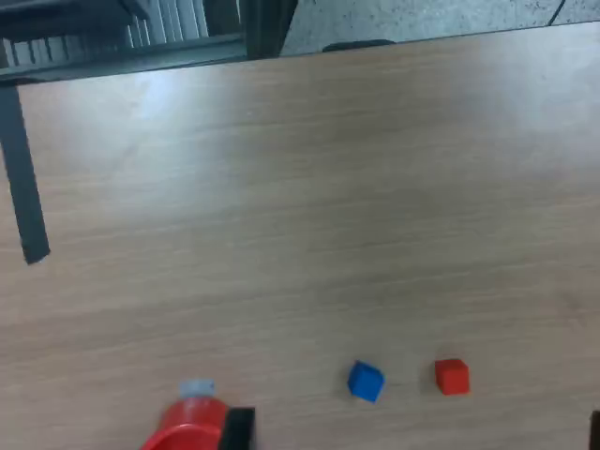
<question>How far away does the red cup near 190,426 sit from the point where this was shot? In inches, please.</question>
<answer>19.1 in</answer>
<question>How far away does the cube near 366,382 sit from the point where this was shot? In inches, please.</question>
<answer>21.4 in</answer>
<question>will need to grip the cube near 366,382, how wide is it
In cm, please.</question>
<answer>3.3 cm</answer>
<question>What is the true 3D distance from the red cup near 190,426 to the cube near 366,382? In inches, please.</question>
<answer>6.6 in</answer>
